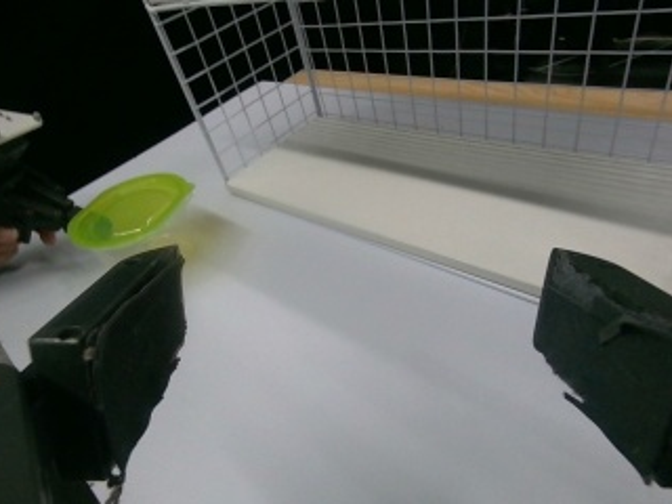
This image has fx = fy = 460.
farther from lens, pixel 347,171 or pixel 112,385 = Pixel 347,171
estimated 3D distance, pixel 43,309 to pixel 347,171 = 31 cm
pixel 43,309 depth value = 40 cm
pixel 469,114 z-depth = 49 cm
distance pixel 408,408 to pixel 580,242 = 16 cm
